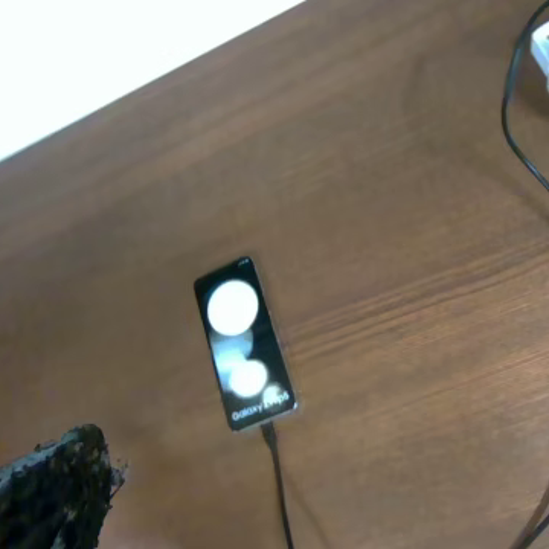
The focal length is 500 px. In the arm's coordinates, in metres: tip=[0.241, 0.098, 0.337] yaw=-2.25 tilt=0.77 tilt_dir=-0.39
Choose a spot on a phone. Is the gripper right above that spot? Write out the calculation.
Phone: pixel (240, 333)
Going straight down, the gripper lands at: (462, 434)
Offset right in the image ~ -0.211 m
Offset up in the image ~ 0.094 m
Image right, in the arm's axes = (cos(yaw), sin(yaw)) = (cos(-2.25), sin(-2.25)) = (-0.628, -0.778)
Image up, in the arm's axes = (-sin(yaw), cos(yaw)) = (0.778, -0.628)
Move = offset right * image right + offset up * image up = -0.211 * (-0.628, -0.778) + 0.094 * (0.778, -0.628) = (0.206, 0.105) m
Target = tip + move = (0.241, 0.098) + (0.206, 0.105) = (0.447, 0.203) m
Distance to move = sqrt(0.206**2 + 0.105**2) = 0.231 m
Lined up (within 0.02 m)? 0.231 >= 0.02, so no
